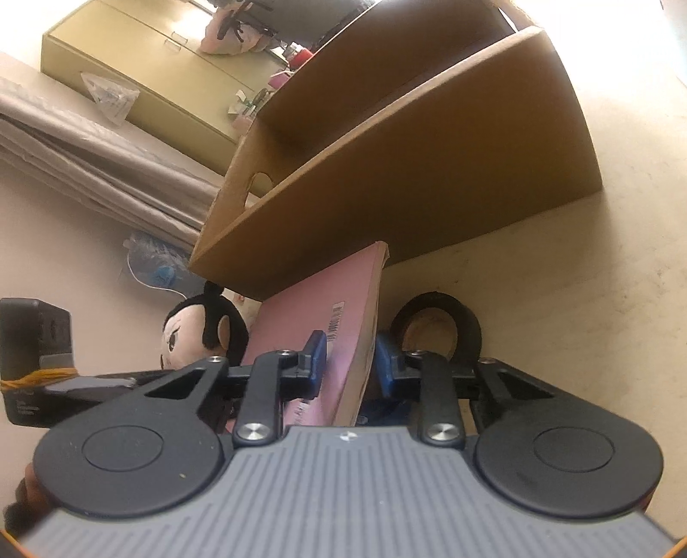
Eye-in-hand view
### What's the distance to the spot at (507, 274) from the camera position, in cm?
~17 cm.

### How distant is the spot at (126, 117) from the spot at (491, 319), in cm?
~173 cm.

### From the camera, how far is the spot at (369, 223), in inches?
~8 in.

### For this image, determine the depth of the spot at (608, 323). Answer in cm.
~12 cm.

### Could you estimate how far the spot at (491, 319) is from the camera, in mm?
~168 mm.

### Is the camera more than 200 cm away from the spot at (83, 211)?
No.

